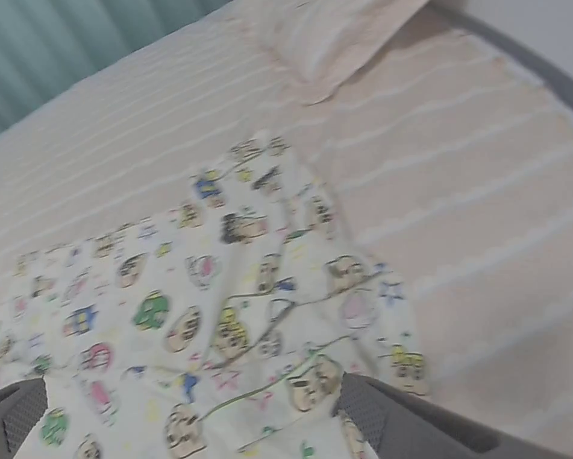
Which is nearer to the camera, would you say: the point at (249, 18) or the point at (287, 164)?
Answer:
It's the point at (287, 164).
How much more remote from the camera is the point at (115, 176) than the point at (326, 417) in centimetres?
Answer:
It's 30.0 cm farther away.
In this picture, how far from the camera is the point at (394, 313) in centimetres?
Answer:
29.5 cm, roughly.
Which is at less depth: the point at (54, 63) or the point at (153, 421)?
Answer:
It's the point at (153, 421).
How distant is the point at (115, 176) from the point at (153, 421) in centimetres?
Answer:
Straight line: 45.2 cm.
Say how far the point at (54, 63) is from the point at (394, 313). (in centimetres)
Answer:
I get 176.6 cm.
